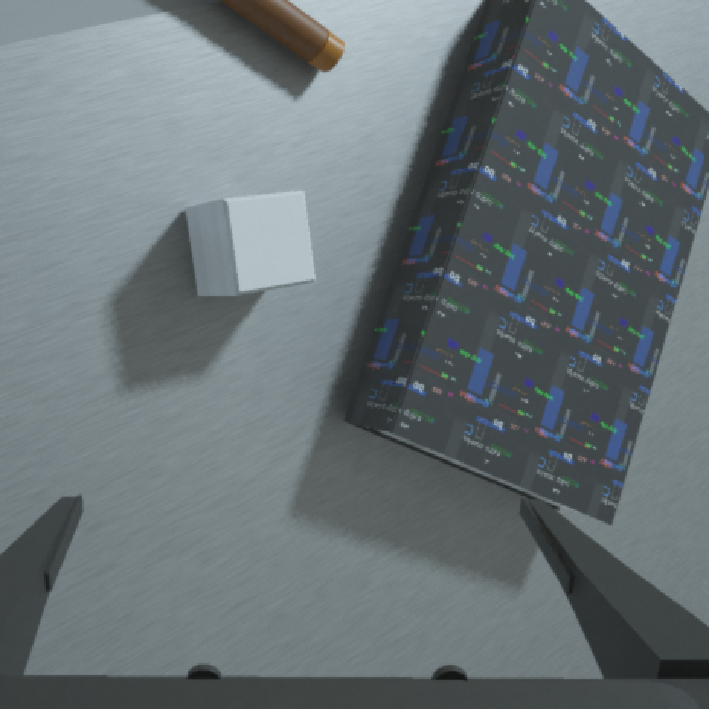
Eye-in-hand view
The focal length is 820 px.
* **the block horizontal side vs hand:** left
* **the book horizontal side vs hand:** right
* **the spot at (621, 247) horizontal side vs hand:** right
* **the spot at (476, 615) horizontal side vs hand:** right
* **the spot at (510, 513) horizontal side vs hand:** right
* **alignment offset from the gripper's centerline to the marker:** 1 mm left / 109 mm up
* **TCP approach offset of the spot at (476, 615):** 200 mm
